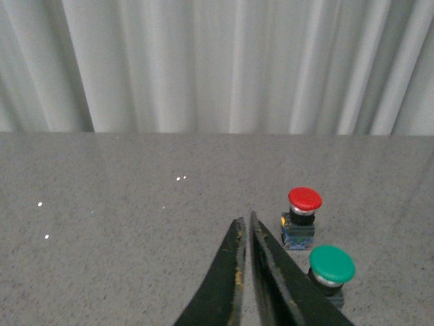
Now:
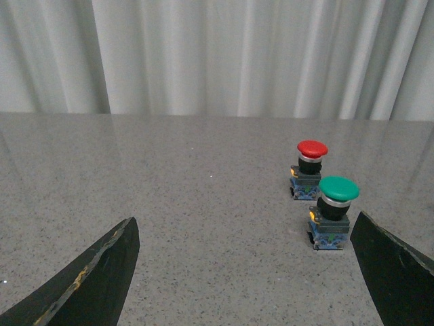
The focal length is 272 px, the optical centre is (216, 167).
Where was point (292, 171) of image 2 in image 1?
[283, 220]
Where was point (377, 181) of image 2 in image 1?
[376, 221]
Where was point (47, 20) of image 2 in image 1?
[18, 37]
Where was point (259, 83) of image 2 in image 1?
[251, 99]
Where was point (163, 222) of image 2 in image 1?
[140, 285]
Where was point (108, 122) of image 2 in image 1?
[91, 144]
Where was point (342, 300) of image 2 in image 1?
out of view
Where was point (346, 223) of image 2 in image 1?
[340, 299]
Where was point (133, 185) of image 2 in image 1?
[111, 232]
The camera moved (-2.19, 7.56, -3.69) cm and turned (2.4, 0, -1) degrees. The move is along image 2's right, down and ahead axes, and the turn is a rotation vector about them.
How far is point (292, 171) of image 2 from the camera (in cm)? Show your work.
Same point in image 1: (283, 220)
Lens distortion: small
Corrected for the turn = (283, 220) rotated by (-2.4, 0, 1) degrees = (283, 233)
Shift in y = 233 − 171 = 62 px
Pixels from centre = 233 − 167 = 66 px
Depth = (focal length × move down − pixels from centre × move ahead) ÷ shift = (272 × 7.56 − 66 × (-3.69)) ÷ 62 = (2056.32 − (-243.54)) ÷ 62 = 2299.86 ÷ 62 = 37.1 cm
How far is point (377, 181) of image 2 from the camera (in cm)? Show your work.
Same point in image 1: (376, 221)
Lens distortion: small
Corrected for the turn = (376, 221) rotated by (-2.4, 0, 1) degrees = (376, 236)
Shift in y = 236 − 181 = 55 px
Pixels from centre = 236 − 167 = 69 px
Depth = (focal length × move down − pixels from centre × move ahead) ÷ shift = (272 × 7.56 − 69 × (-3.69)) ÷ 55 = (2056.32 − (-254.61)) ÷ 55 = 2310.93 ÷ 55 = 42.0 cm
